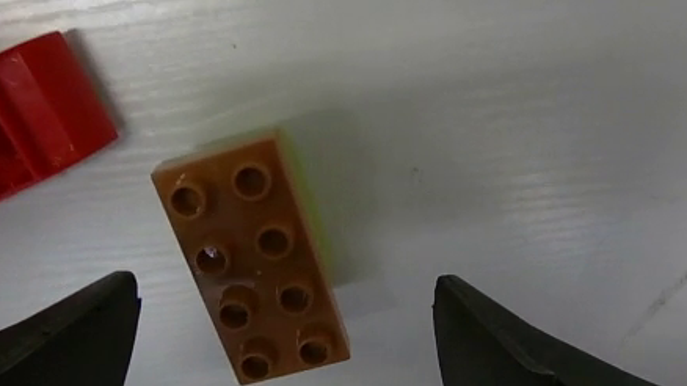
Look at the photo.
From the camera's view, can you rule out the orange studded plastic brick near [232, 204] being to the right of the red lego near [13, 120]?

no

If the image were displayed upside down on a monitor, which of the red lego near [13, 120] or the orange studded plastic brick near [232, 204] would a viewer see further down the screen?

the red lego

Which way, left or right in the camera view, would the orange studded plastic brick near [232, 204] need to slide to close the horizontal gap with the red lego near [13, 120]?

left

